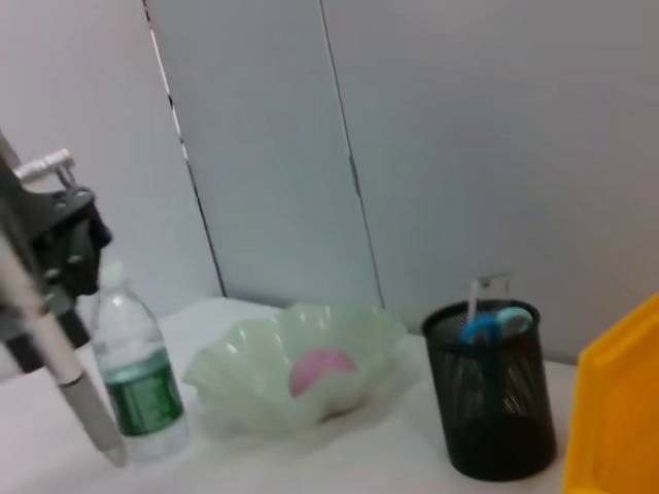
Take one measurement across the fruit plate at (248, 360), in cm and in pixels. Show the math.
Actual size ≈ 19.6 cm
Edges: (200, 398), (406, 334)
Size in pixels = sqrt((406 - 200)^2 + (398 - 334)^2) = 216 px
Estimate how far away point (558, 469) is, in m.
0.432
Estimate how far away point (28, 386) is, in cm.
82.3
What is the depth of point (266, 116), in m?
0.808
